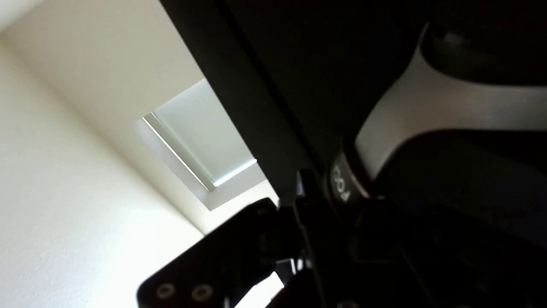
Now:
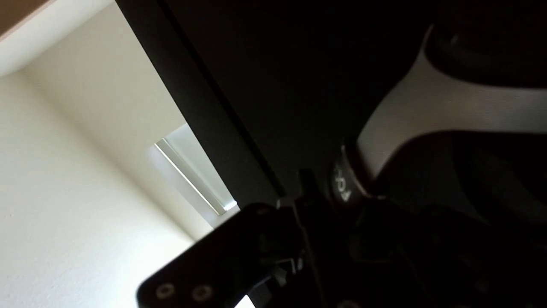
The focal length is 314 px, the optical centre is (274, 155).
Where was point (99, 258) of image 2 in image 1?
[90, 234]
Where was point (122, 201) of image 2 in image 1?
[111, 178]
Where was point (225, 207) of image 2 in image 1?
[215, 183]
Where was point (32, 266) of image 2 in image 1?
[22, 242]
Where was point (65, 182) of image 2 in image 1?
[50, 158]
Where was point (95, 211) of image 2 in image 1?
[84, 188]
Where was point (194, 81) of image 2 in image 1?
[203, 17]
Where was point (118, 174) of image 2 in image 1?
[105, 151]
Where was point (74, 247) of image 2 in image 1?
[64, 223]
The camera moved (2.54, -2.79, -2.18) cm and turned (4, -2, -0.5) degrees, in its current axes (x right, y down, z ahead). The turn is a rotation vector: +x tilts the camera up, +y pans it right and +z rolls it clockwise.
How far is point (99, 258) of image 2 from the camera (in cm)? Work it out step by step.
In image 1: (90, 234)
Lens distortion: small
With the camera's turn undone = (90, 234) rotated by (-4, 2, 0.5) degrees = (100, 254)
Disparity in y = 254 - 258 = -4 px, too small to triangulate
Depth ~ 215.1 cm
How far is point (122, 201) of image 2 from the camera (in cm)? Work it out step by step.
In image 1: (111, 178)
Lens distortion: small
With the camera's turn undone = (111, 178) rotated by (-4, 2, 0.5) degrees = (123, 198)
Disparity in y = 198 - 201 = -3 px, too small to triangulate
Depth ~ 271.9 cm
